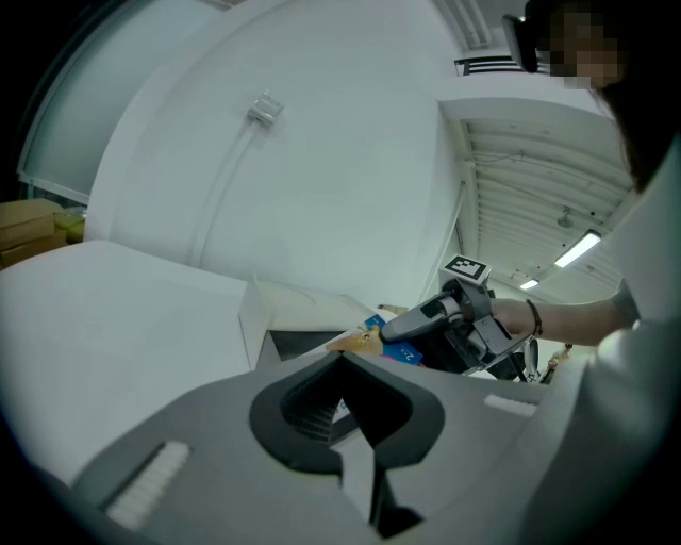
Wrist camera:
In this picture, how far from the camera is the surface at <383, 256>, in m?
0.983 meters
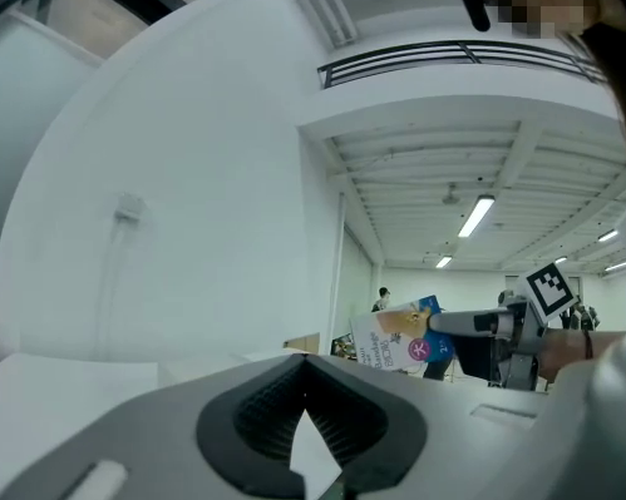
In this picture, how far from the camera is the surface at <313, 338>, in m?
1.636 meters
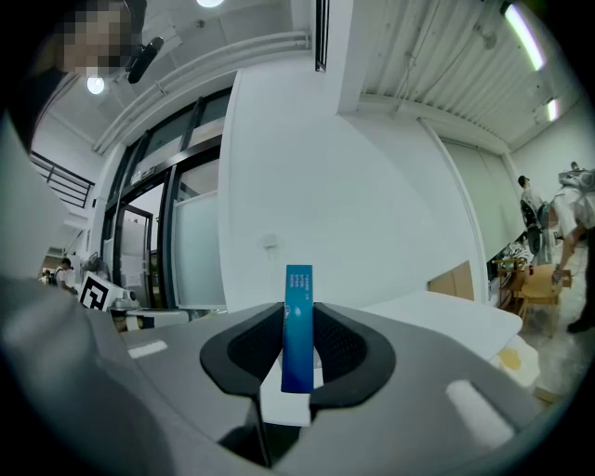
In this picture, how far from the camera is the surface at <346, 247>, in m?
0.900 meters
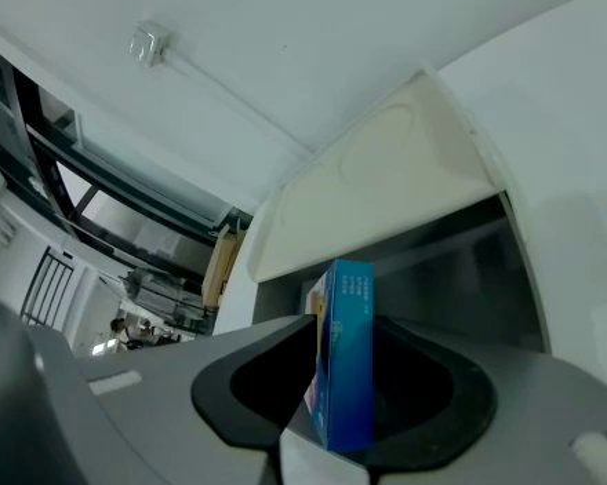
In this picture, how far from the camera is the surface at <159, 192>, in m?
1.412 meters
